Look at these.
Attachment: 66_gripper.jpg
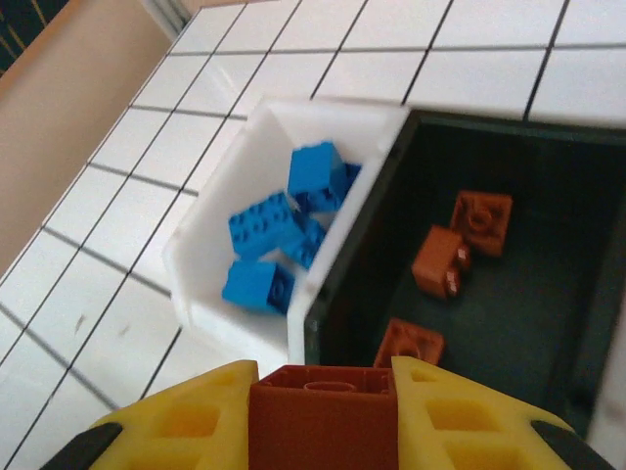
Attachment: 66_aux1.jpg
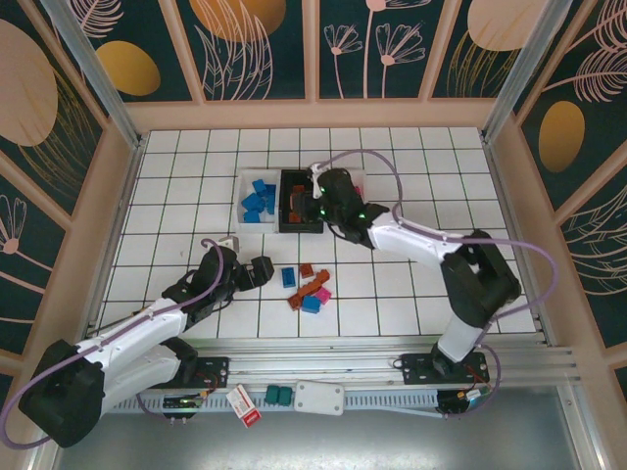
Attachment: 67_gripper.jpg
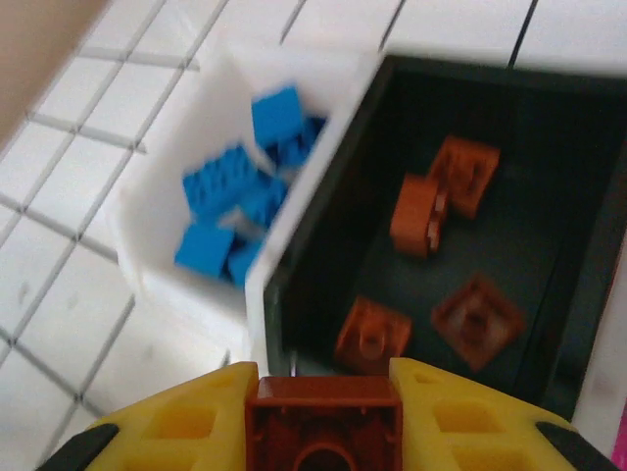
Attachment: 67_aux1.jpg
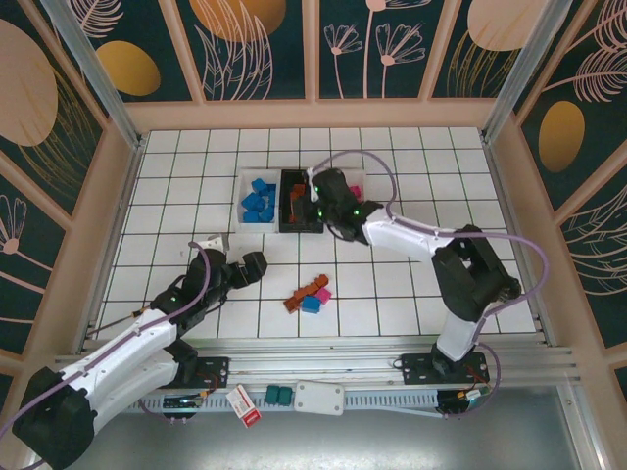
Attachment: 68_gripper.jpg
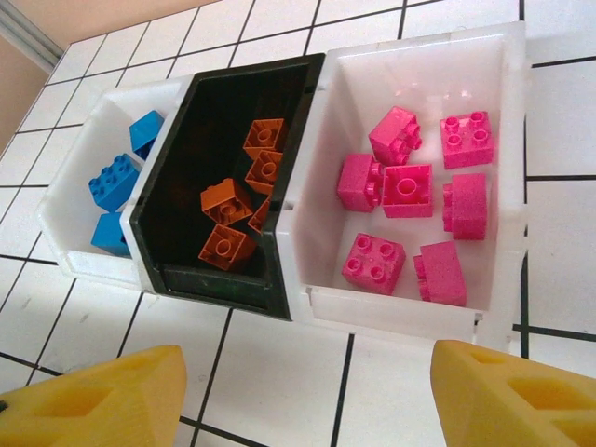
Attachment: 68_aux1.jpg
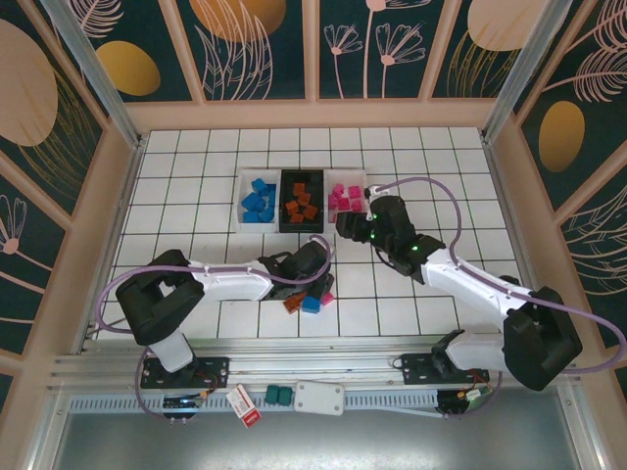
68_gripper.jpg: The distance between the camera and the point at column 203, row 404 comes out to 10.4 inches.
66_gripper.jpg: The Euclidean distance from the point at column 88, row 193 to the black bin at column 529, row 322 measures 19.5 inches.
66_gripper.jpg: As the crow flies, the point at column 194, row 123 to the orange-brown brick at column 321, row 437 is 17.6 inches.
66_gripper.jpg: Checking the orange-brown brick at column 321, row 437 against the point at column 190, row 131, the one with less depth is the orange-brown brick at column 321, row 437.
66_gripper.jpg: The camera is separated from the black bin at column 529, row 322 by 8.7 inches.
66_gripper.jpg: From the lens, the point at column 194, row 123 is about 18.0 inches away.
